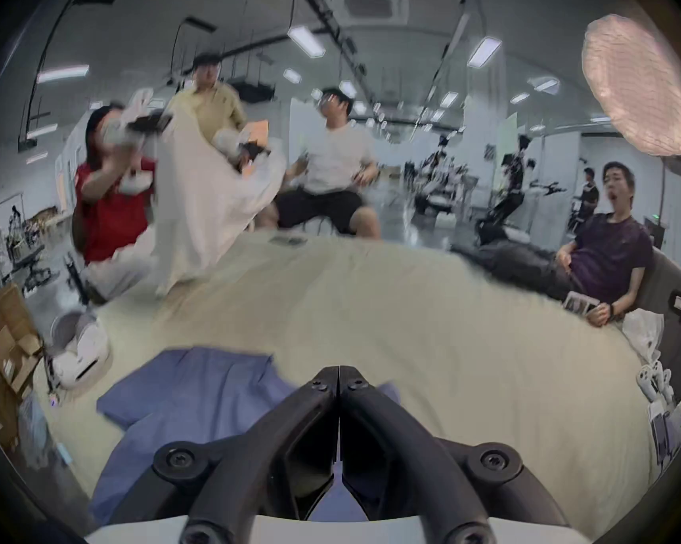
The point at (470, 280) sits 671 mm from the camera.
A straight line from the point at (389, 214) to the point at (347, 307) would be 3254 mm long.
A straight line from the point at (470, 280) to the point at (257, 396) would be 693 mm long.
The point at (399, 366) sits 374 mm from the camera.
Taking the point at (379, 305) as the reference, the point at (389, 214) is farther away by 2981 mm.
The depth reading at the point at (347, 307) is 527 mm.
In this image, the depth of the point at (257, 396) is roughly 299 mm.
